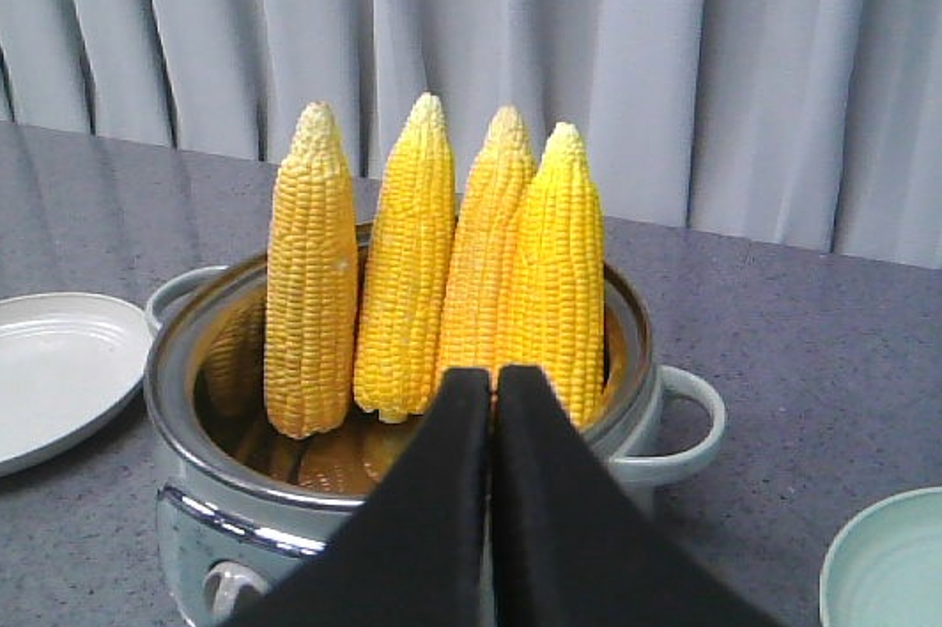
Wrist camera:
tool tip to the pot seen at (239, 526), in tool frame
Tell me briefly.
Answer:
It's 94 mm to the left, 161 mm down and 170 mm forward.
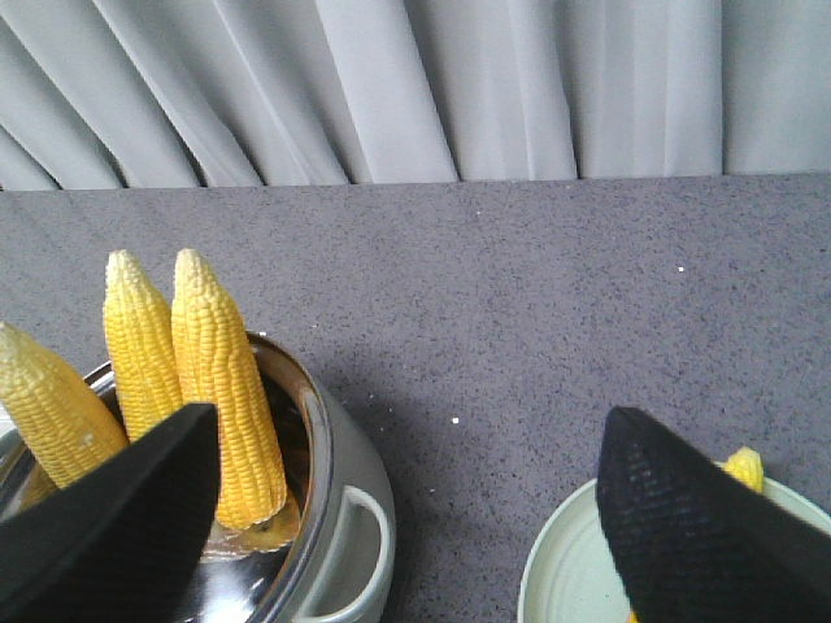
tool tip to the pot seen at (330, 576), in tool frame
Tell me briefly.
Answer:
It's 41 mm to the left, 183 mm down and 155 mm forward.
